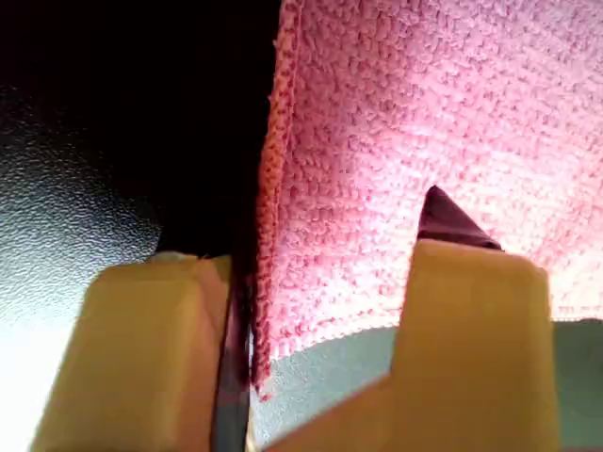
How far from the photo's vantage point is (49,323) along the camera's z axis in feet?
0.518

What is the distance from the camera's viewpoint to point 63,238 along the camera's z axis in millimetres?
147

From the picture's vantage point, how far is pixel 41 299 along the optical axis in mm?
153
